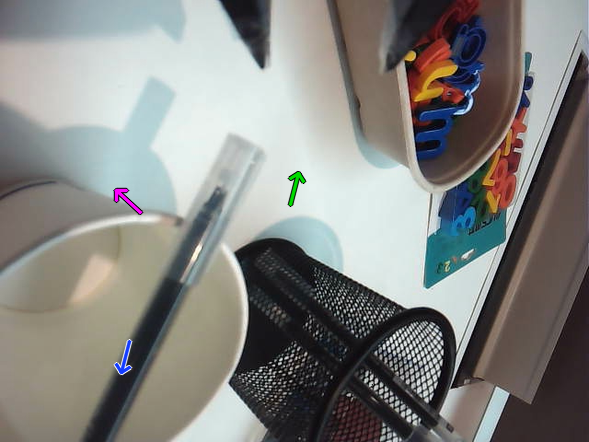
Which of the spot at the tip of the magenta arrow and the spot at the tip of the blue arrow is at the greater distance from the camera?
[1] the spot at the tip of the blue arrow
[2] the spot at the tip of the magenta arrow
2

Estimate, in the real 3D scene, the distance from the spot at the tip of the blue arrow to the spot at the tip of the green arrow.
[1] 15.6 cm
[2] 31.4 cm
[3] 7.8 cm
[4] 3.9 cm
1

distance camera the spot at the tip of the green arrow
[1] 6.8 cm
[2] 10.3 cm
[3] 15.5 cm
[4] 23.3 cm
4

